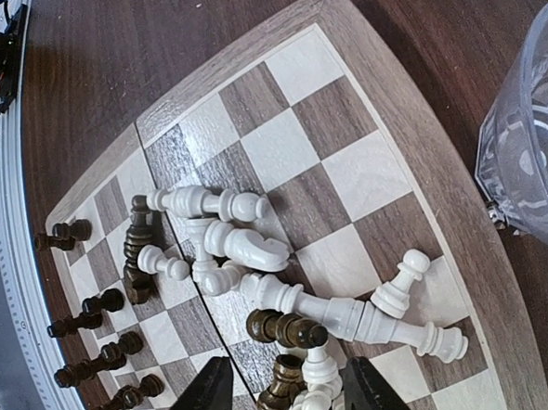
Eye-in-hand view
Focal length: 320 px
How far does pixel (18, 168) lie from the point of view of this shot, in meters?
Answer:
0.302 m
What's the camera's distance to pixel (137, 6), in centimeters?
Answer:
22.4 cm
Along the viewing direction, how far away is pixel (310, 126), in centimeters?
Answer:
14.1 cm
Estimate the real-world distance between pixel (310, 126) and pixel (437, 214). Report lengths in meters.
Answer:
0.069 m
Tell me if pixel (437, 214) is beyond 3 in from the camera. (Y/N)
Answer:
Y
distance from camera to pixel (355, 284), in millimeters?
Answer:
133 mm
